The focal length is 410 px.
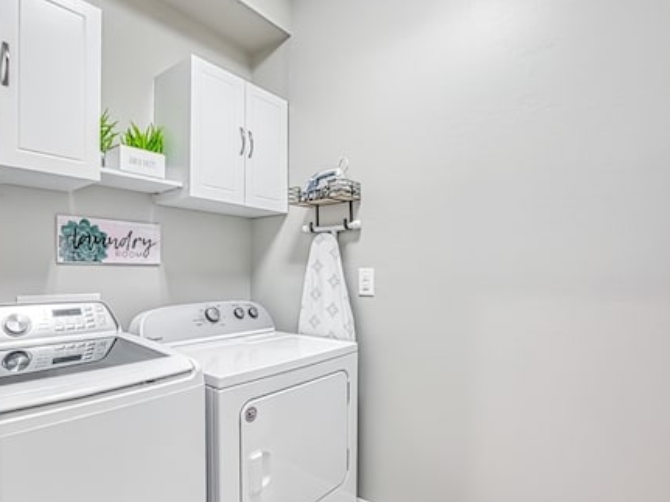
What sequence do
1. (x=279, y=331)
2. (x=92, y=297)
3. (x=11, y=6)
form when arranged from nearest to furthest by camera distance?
(x=11, y=6) → (x=92, y=297) → (x=279, y=331)

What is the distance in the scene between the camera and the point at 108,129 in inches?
66.9

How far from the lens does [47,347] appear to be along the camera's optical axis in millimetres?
1319

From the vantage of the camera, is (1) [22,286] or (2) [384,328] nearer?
(1) [22,286]

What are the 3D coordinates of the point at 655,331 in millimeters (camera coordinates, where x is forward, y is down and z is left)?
(1365, 265, -1019)

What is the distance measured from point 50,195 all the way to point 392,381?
5.47 feet

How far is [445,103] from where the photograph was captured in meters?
1.85

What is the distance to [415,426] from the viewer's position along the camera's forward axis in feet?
6.01

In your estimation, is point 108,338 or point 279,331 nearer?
point 108,338

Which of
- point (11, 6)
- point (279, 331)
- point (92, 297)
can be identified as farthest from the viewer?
point (279, 331)

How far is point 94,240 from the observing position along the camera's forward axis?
1.75 m

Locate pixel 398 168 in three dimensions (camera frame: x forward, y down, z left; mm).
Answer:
(1956, -370, -287)

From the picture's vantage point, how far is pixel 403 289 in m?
1.91

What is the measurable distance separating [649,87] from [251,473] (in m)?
1.81

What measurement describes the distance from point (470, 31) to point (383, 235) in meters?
0.90

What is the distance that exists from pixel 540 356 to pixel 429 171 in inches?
34.4

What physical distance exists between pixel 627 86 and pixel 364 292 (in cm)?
124

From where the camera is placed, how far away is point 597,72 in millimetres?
1508

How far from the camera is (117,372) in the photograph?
1.07 m

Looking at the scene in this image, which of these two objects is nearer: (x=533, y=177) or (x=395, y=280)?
(x=533, y=177)

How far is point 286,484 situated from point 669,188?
63.6 inches

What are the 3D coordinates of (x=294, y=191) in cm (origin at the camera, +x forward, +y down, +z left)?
(217, -30, 22)

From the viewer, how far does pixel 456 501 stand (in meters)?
1.71
